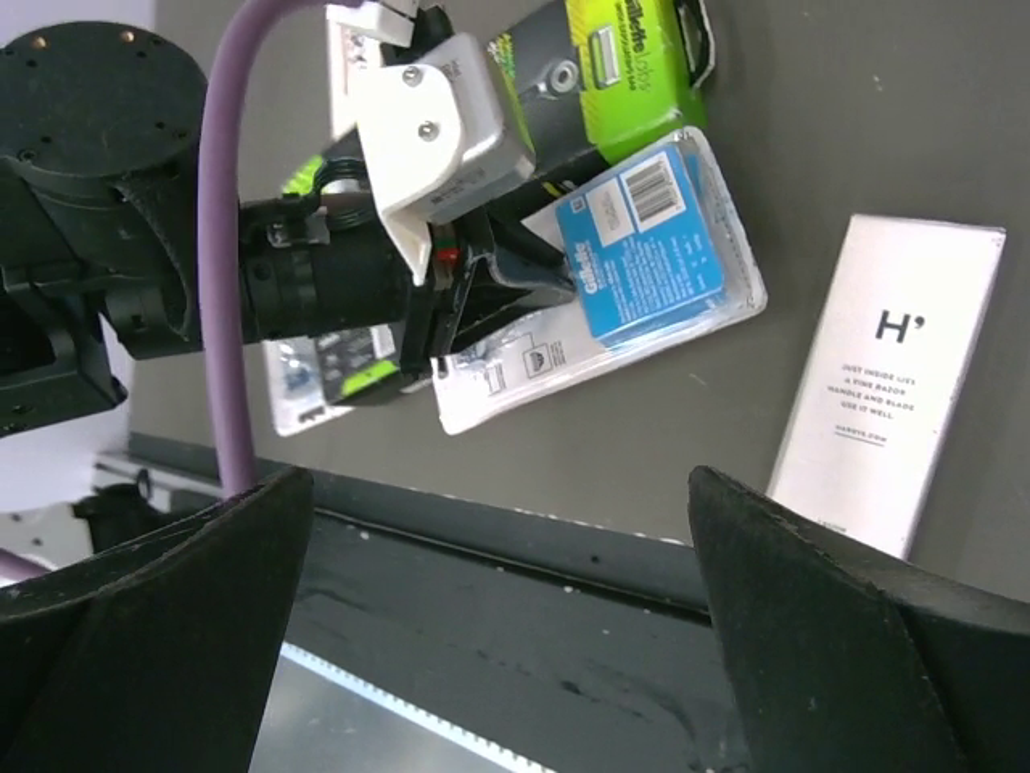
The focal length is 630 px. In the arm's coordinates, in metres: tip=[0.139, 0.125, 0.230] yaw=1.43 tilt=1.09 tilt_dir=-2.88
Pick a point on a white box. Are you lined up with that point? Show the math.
White box: at (910, 293)
Where the gripper would land if lowered vertically: (758, 460)
Gap right in the image: about 0.074 m
Gap up in the image: about 0.072 m
Image right, in the arm's axes = (cos(yaw), sin(yaw)) = (cos(1.43), sin(1.43)) = (0.140, 0.990)
Image up, in the arm's axes = (-sin(yaw), cos(yaw)) = (-0.990, 0.140)
Move = gap right * image right + gap up * image up = 0.074 * (0.140, 0.990) + 0.072 * (-0.990, 0.140) = (-0.061, 0.083) m
Target = tip + move = (0.139, 0.125) + (-0.061, 0.083) = (0.078, 0.208) m
Distance to move = sqrt((-0.061)^2 + 0.083^2) = 0.103 m
Lined up (within 0.02 m)? 0.103 >= 0.02, so no
